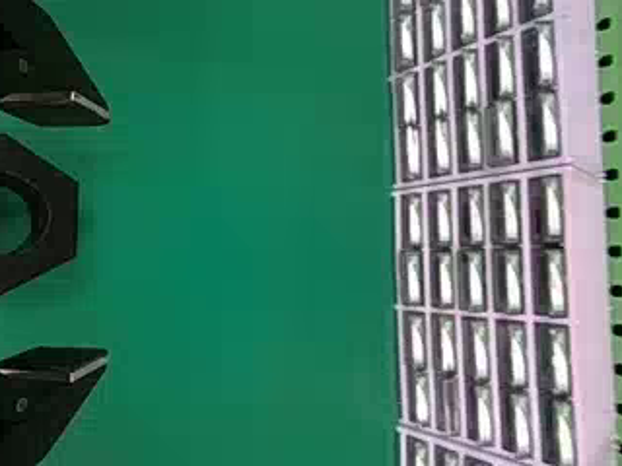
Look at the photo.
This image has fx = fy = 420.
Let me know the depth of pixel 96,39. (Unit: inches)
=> 13.3 inches
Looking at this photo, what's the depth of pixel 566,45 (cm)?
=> 48.3 centimetres
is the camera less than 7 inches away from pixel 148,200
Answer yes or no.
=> no
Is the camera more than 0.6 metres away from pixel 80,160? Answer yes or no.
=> no
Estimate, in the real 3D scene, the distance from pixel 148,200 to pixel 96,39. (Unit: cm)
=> 13.8 centimetres
